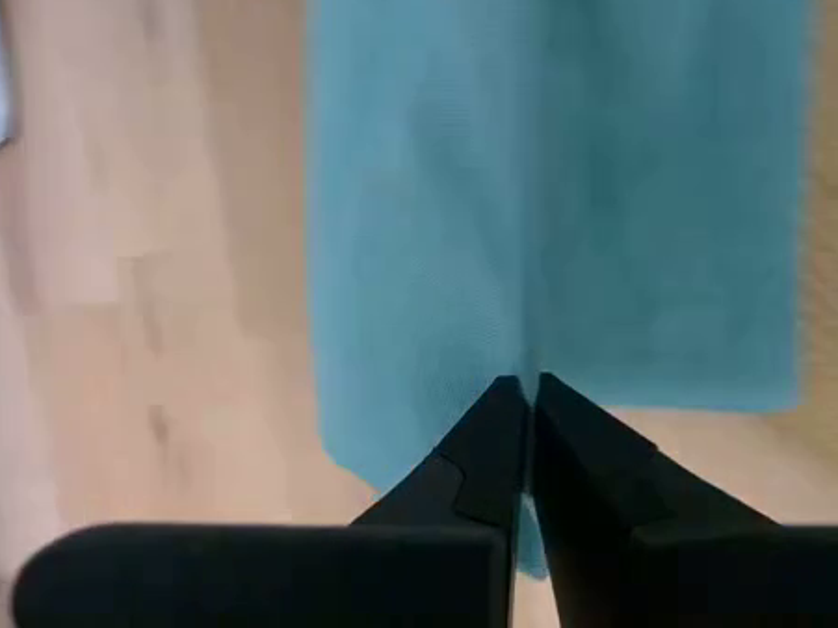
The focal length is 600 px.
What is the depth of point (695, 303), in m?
0.164
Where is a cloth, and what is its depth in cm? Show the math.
Position in the image: (554, 127)
Endpoints: (309, 223), (798, 223)
Size in the image = 798 - 309 = 489 px
Actual size ≈ 13.7 cm
Distance = focal length * actual size / size in the image = 600 * 13.7 / 489 = 16.8 cm
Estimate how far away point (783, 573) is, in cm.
3.5
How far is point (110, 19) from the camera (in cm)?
18.5
